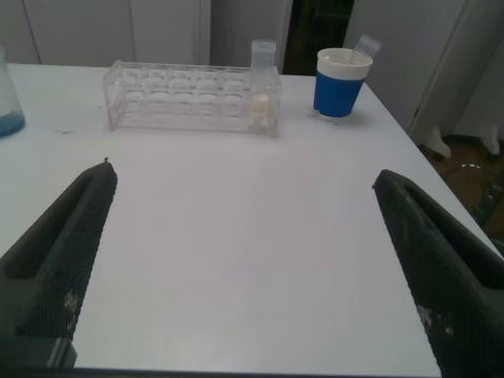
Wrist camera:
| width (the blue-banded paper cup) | 0.063 m |
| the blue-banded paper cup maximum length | 0.102 m |
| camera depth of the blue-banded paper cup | 0.477 m |
